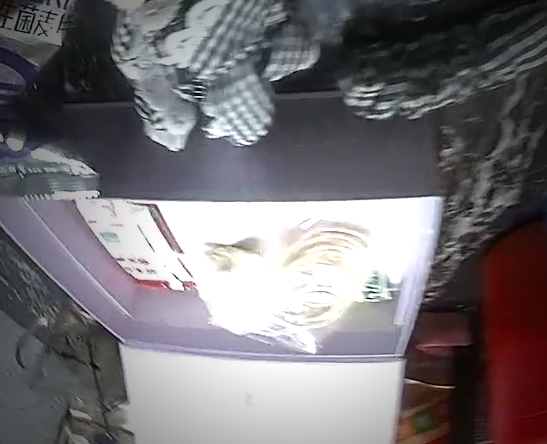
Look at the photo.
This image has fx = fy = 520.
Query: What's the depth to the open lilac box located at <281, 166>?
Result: Looking through the camera, the open lilac box located at <281, 166> is about 21.1cm away.
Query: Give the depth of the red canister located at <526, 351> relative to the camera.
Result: The red canister located at <526, 351> has a depth from the camera of 28.4cm.
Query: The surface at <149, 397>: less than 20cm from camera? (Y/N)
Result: N
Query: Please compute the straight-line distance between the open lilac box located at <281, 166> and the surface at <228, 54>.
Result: distance from the open lilac box located at <281, 166> to the surface at <228, 54> is roughly 7.1cm
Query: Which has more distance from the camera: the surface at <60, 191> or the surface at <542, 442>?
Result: Given the surface at <542, 442> and the surface at <60, 191>, the farther one from the lens is the surface at <542, 442>.
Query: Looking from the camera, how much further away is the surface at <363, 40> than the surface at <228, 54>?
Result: Depth-wise, the surface at <363, 40> exceeds the surface at <228, 54> by 5.4cm.
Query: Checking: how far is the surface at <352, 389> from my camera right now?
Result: The camera is separated from the surface at <352, 389> by 39.1cm.
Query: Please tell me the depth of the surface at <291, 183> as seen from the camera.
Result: The surface at <291, 183> has a depth from the camera of 20.7cm.
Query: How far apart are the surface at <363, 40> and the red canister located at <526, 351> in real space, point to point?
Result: The surface at <363, 40> and the red canister located at <526, 351> are 21.4cm apart.
